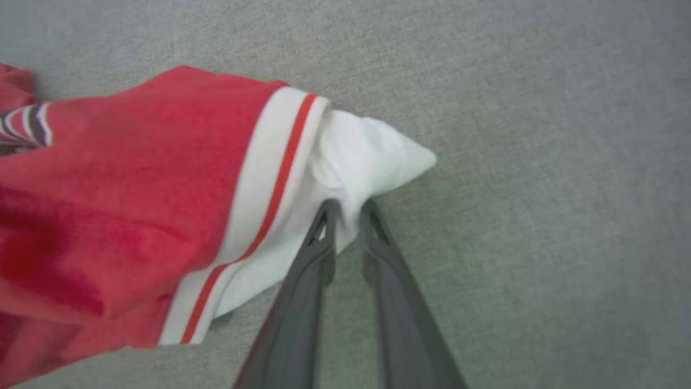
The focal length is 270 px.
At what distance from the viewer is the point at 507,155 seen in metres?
0.113

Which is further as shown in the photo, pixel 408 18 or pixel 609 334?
pixel 408 18

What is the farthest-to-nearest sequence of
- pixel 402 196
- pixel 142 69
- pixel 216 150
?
pixel 142 69
pixel 402 196
pixel 216 150

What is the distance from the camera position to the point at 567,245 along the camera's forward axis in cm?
10.4

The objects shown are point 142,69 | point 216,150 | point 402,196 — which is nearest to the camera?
point 216,150

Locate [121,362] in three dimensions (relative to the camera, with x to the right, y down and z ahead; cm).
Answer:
(-11.2, 8.6, 12.6)

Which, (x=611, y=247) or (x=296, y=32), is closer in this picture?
(x=611, y=247)

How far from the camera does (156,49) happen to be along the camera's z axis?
14.7 cm

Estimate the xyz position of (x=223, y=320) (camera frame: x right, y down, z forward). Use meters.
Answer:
(-0.056, 0.060, 0.121)

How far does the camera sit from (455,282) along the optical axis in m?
0.109

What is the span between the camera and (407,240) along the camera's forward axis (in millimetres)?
114

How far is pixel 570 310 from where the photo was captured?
10.1 cm

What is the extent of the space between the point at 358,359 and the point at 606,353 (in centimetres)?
10.0

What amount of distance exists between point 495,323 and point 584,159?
0.079 meters

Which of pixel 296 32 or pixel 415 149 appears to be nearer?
pixel 415 149

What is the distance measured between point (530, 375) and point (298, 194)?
117 millimetres

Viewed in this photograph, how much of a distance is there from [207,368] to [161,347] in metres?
0.026

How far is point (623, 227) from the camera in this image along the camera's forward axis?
0.335 feet

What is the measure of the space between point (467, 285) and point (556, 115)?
0.277 feet

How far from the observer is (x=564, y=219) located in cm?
10.6

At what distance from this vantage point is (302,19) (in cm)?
13.7

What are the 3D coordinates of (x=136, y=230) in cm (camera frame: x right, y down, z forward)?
(-7.3, 1.4, 9.1)

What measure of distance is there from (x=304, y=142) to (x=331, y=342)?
0.086 m
